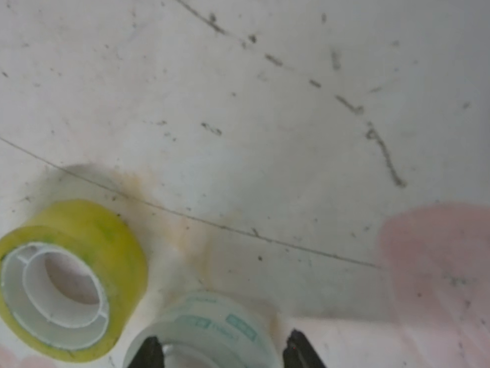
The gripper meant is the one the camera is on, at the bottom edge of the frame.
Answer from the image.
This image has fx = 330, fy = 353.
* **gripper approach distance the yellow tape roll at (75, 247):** 1.1 centimeters.
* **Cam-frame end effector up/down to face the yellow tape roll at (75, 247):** Up.
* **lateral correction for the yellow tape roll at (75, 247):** Left.
